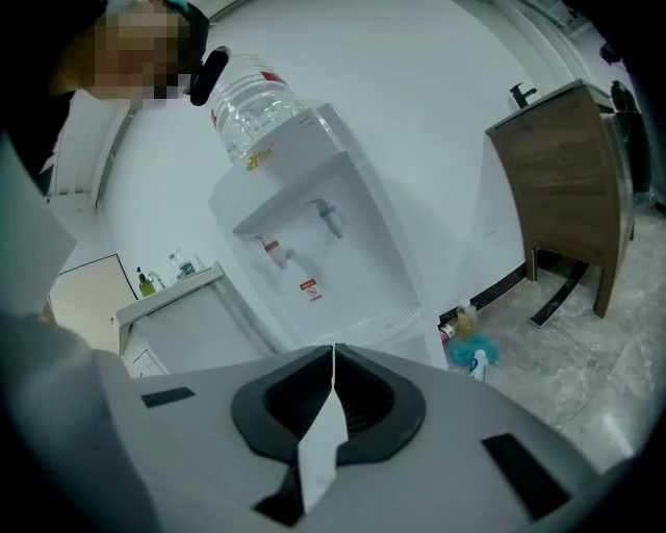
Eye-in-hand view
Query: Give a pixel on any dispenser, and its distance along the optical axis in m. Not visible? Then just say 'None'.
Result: (311, 240), 0.280 m
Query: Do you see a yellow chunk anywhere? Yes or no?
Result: no
